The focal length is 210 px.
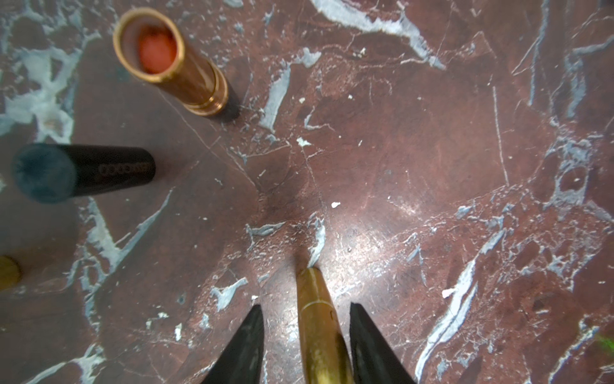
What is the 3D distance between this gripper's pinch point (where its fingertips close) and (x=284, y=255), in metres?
0.04

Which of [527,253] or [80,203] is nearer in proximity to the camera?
[80,203]

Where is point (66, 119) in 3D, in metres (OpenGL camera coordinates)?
(-0.126, 0.035, -0.112)

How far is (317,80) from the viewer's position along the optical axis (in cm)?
12.2

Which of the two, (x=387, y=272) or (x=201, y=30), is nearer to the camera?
(x=201, y=30)

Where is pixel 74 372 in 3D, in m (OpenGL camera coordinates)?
(-0.143, -0.105, -0.132)

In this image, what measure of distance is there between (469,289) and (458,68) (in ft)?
0.45

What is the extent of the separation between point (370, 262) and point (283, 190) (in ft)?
0.24

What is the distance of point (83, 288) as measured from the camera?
12.5 centimetres

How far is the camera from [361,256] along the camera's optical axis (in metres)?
0.14

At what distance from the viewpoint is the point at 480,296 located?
15.4cm

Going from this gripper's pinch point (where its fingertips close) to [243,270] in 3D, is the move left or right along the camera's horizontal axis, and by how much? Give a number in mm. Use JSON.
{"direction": "left", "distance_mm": 39}

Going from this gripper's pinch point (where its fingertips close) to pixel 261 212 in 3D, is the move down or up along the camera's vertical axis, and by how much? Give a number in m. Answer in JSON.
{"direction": "up", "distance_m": 0.039}

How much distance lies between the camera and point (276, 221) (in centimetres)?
13.1

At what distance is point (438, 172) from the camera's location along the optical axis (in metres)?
0.14

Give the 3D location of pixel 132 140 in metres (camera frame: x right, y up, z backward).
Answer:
(-0.095, 0.026, -0.117)

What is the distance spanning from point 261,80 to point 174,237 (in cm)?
9.8

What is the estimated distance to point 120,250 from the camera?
0.12m

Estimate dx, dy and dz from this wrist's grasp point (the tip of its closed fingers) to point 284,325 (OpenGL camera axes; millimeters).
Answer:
(-15, -32, -46)

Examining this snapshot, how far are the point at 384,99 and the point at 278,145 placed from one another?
0.223ft

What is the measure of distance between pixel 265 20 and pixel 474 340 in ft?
0.80

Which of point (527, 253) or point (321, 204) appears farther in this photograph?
point (527, 253)

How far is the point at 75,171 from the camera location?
0.08 metres

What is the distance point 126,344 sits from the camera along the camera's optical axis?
0.13m

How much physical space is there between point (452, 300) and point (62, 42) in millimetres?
270
